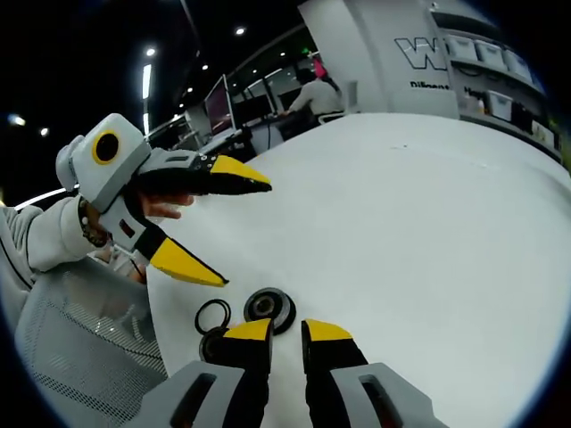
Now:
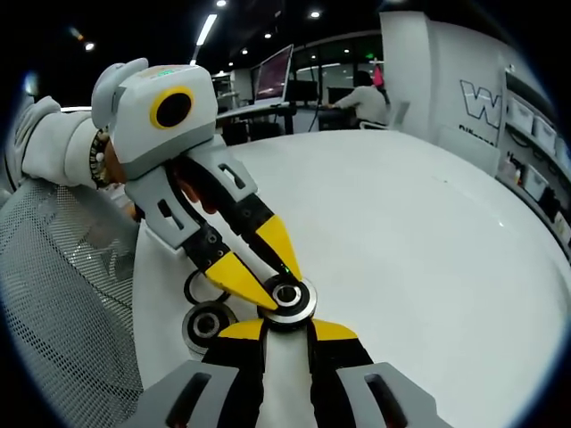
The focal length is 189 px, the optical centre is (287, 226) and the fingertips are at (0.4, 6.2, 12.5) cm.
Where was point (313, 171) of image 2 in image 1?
[276, 187]
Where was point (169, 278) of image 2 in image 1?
[183, 316]
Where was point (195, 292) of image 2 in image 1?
[203, 323]
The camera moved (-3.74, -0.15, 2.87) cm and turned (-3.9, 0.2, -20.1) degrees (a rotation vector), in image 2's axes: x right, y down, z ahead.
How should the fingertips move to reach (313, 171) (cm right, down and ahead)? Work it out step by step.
Same point in image 1: (276, 187)
Lens distortion: small
Without the rotation = (276, 187) rotated by (3.9, -0.2, 20.1) degrees = (292, 172)
Disparity in x = 292 - 313 = -21 px
Pixels from centre = 292 - 287 = 5 px
Depth = (focal length * move right - pixels from centre * move ahead) / disparity = (189 * (-3.74) - 5 * 2.87) / (-21) = (-706.86 - 14.35) / (-21) = -721.21 / (-21) = 34.3 cm
Right of the camera ~ 4.8 cm
Down from the camera ~ -10.4 cm
From the fingertips = (right, down, depth) - fingertips = (4.8, -10.4, 34.3) - (0.4, 6.2, 12.5) = (4.4, -16.6, 21.8) cm
Between the fingers? no
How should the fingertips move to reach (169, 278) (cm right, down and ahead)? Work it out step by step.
Same point in image 1: (183, 316)
Lens distortion: too large to triangulate
Estimated depth ~ 15.6 cm
Right of the camera ~ -11.8 cm
Down from the camera ~ 5.1 cm
From the fingertips = (right, down, depth) - fingertips = (-11.8, 5.1, 15.6) - (0.4, 6.2, 12.5) = (-12.2, -1.1, 3.1) cm
Between the fingers? no
